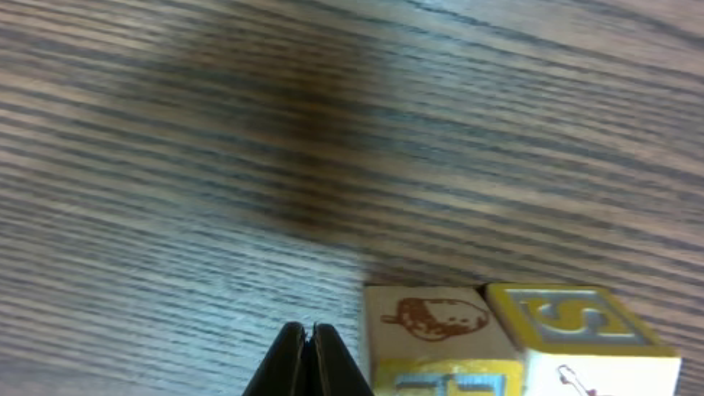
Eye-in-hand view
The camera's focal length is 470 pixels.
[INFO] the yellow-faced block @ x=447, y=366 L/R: right
